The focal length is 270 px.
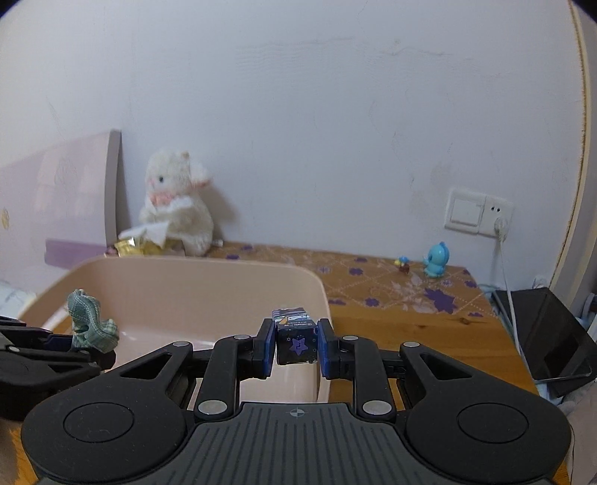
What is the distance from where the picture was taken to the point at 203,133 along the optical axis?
526mm

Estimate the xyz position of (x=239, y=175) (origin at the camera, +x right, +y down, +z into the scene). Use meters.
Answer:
(-0.117, -0.182, 0.558)

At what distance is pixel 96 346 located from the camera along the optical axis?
0.15 metres

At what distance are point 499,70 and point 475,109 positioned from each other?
124 millimetres

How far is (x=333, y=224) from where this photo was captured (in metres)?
0.57

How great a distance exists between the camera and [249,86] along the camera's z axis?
472mm

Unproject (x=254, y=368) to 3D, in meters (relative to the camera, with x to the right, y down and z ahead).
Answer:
(-0.014, 0.037, 0.092)

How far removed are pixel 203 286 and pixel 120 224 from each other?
54.0 cm

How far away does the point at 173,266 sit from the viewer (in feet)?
0.95

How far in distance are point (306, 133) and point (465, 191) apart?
34.3cm

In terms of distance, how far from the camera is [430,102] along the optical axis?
0.43m

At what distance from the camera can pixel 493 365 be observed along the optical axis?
293mm

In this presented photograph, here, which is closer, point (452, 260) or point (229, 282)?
point (229, 282)

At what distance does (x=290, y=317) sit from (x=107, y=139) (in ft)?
2.24

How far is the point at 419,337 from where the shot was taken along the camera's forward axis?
35.6 cm

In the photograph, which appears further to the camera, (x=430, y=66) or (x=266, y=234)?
(x=266, y=234)

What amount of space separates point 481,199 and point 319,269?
1.234ft

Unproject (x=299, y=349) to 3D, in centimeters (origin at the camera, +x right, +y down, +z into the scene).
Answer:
(0.2, 4.0, 12.4)

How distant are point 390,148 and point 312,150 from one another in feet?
0.50

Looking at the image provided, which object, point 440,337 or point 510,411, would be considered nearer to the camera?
point 510,411

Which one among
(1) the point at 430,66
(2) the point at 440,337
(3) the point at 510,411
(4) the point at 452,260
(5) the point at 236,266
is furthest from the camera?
(4) the point at 452,260

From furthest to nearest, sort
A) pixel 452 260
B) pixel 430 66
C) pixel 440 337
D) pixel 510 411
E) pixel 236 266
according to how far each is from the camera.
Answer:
pixel 452 260
pixel 430 66
pixel 440 337
pixel 236 266
pixel 510 411

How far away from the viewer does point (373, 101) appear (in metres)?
0.45
